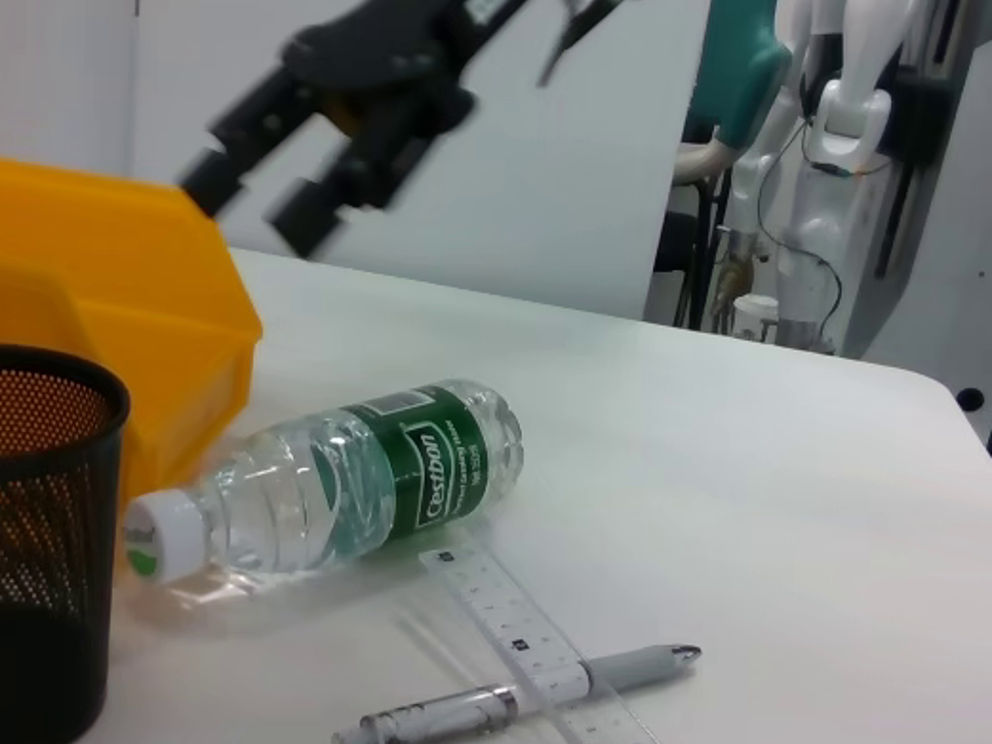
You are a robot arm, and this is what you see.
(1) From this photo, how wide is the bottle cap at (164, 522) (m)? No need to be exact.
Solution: 0.03 m
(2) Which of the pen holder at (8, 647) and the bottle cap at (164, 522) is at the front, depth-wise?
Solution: the pen holder
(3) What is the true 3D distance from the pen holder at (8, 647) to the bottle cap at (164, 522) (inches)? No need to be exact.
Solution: 3 in
